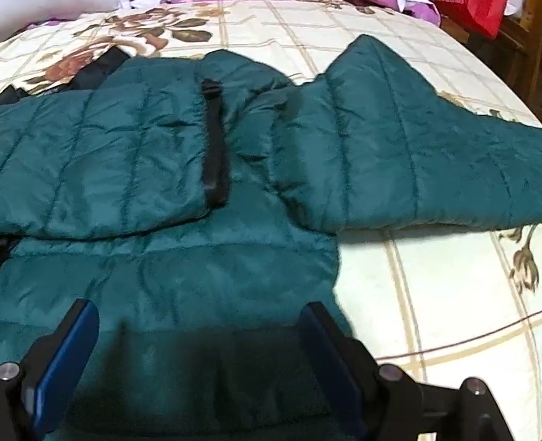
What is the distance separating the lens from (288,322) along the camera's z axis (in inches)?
5.91

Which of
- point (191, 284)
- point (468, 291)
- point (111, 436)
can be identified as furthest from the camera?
point (468, 291)

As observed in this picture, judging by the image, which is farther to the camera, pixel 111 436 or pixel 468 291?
pixel 468 291

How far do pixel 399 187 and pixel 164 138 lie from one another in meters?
0.149

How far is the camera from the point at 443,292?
19.8 cm

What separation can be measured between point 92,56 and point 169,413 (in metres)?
0.454

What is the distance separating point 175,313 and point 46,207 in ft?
0.335

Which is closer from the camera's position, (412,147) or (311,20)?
(412,147)

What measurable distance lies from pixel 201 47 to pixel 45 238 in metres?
0.334

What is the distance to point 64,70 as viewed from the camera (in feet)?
1.124

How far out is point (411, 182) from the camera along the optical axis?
0.180m

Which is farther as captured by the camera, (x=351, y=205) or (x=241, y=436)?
(x=351, y=205)

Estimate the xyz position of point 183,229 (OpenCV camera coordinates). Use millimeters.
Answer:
(-48, 5, 177)

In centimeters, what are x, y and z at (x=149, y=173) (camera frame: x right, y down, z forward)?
(-7.1, -2.8, 18.2)

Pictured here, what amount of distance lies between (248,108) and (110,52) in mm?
188

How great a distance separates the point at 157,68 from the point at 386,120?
0.213m

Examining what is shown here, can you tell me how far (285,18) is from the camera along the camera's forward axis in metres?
0.474

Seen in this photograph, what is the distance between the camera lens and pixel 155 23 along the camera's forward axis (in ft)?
1.463

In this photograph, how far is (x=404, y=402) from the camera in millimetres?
67

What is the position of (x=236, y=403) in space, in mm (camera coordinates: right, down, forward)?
(-11, 78, 123)

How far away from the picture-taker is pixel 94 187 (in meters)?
0.173

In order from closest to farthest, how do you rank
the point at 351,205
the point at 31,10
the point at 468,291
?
1. the point at 351,205
2. the point at 468,291
3. the point at 31,10

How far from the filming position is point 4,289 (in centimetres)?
13.6
